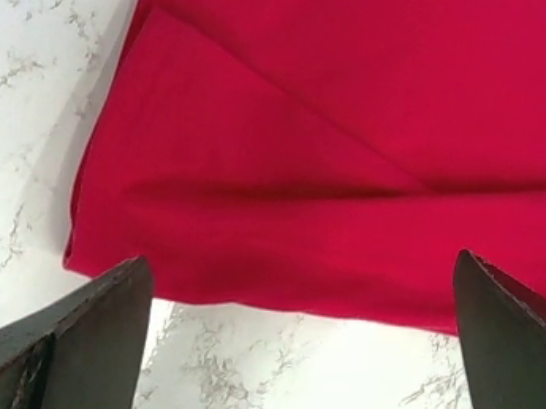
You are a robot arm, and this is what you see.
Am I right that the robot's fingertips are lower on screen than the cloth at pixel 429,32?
Yes.

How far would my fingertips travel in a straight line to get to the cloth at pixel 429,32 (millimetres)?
Approx. 215 mm.

